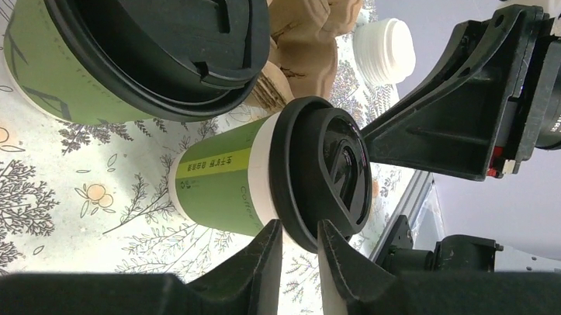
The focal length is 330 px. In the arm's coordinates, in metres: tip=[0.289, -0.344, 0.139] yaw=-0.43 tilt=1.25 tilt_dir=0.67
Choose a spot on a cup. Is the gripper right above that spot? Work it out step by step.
Cup: at (282, 170)
Where the gripper would land: (288, 221)
Error right in the image ≈ -0.004 m
Error up in the image ≈ 0.023 m
Image right, in the arm's axes = (cos(yaw), sin(yaw)) = (cos(-0.43), sin(-0.43)) = (0.909, -0.417)
Image up, in the arm's axes = (-sin(yaw), cos(yaw)) = (0.417, 0.909)
Move = error right * image right + error up * image up = -0.004 * (0.909, -0.417) + 0.023 * (0.417, 0.909) = (0.006, 0.023) m
New position = tip + move = (0.289, -0.344) + (0.006, 0.023) = (0.295, -0.321) m
Distance to move = sqrt(0.006^2 + 0.023^2) = 0.024 m
Lined up (within 0.02 m)? 0.024 >= 0.02, so no
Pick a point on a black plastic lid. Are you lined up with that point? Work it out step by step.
Black plastic lid: at (321, 180)
Where the gripper would land: (288, 221)
Error right in the image ≈ 0.009 m
Error up in the image ≈ 0.019 m
Image right, in the arm's axes = (cos(yaw), sin(yaw)) = (cos(-0.43), sin(-0.43)) = (0.909, -0.417)
Image up, in the arm's axes = (-sin(yaw), cos(yaw)) = (0.417, 0.909)
Move = error right * image right + error up * image up = 0.009 * (0.909, -0.417) + 0.019 * (0.417, 0.909) = (0.016, 0.014) m
New position = tip + move = (0.289, -0.344) + (0.016, 0.014) = (0.305, -0.330) m
Distance to move = sqrt(0.016^2 + 0.014^2) = 0.021 m
Lined up (within 0.02 m)? 0.021 >= 0.02, so no
